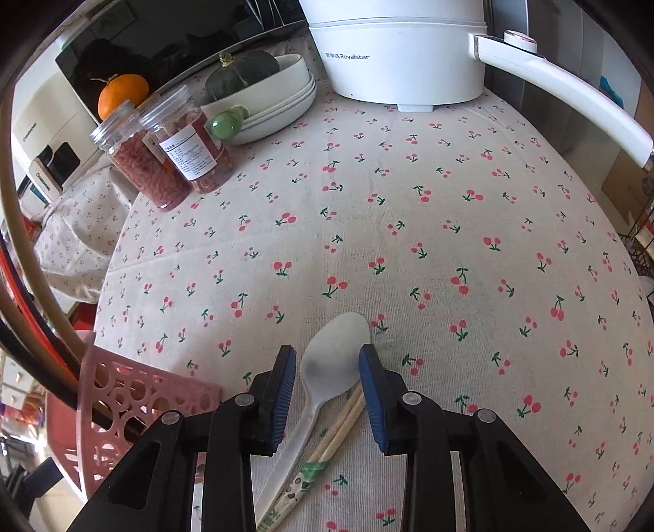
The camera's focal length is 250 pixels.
[request] How far away does the cherry tablecloth at (450,205) sit from the point where this was shot? In centimetres, please.
[reply] 16.3
[request] How far away does the white plastic spoon at (333,360) sit from the point where this was shot? In centimetres, please.
[reply] 13.3
[request] How far away does the spot at (220,204) sit from the point where this was shot? In centimetres, please.
[reply] 22.4
[request] How far away does the spot at (136,433) sit from the point where this was shot? In centimetres, please.
[reply] 7.4
[request] How far away does the spot at (452,107) sit from the point where this was shot? In centimetres, please.
[reply] 21.6
[request] How far away does the spot at (305,284) sit from the point where this was shot? In centimetres, please.
[reply] 16.4
